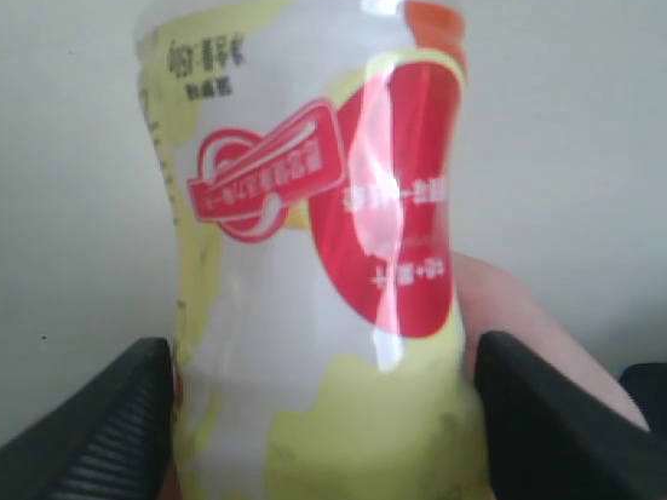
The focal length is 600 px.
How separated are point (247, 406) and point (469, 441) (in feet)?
0.12

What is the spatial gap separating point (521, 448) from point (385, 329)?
0.110 ft

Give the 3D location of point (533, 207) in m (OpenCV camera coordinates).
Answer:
(0.082, -0.018, 0.248)

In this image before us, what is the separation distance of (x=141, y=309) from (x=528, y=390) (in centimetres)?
16.1

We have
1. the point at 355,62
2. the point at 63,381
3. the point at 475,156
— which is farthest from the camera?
the point at 475,156

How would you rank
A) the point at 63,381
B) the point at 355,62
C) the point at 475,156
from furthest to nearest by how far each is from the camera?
the point at 475,156 > the point at 63,381 > the point at 355,62

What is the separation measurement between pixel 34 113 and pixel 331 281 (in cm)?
18.5

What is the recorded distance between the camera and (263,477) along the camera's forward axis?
0.298 ft

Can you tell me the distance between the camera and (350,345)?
8.9 centimetres

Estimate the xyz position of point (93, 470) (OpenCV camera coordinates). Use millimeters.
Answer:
(-34, 31, 86)

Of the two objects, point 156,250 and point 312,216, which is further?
point 156,250

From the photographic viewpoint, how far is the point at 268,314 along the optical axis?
0.295 feet

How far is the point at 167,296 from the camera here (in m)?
0.23

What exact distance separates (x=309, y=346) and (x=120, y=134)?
0.556ft

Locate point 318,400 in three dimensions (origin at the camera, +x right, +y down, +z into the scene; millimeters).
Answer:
(-2, 22, 89)

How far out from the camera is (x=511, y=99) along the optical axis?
0.824 feet

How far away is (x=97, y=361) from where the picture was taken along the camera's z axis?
219 mm

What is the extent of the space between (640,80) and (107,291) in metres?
0.24

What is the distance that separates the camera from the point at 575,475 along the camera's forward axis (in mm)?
84

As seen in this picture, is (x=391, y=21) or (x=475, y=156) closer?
(x=391, y=21)

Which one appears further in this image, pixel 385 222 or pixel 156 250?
pixel 156 250

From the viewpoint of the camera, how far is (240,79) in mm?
87

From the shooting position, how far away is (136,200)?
0.23 meters
